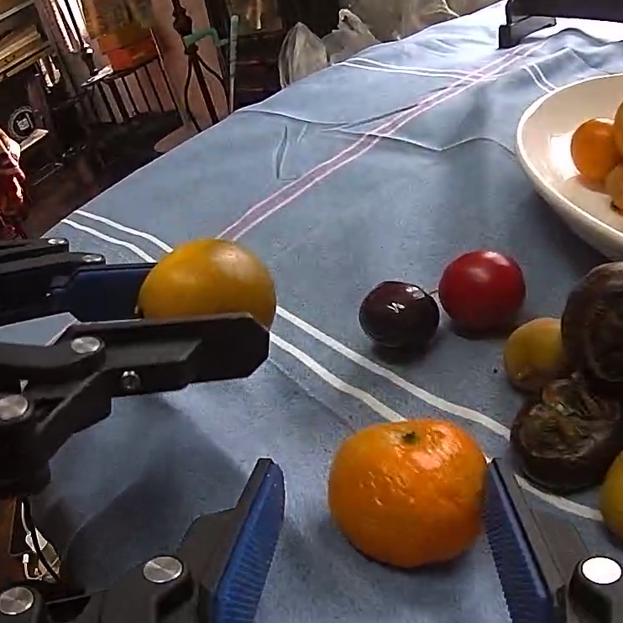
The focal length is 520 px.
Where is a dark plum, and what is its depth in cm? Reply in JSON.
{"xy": [400, 313], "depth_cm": 18.5}
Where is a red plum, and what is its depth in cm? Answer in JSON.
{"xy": [483, 290], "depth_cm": 18.4}
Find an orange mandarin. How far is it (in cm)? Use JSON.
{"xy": [409, 492], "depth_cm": 11.7}
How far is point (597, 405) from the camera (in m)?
0.140
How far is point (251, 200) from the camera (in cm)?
32.2
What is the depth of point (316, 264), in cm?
25.3
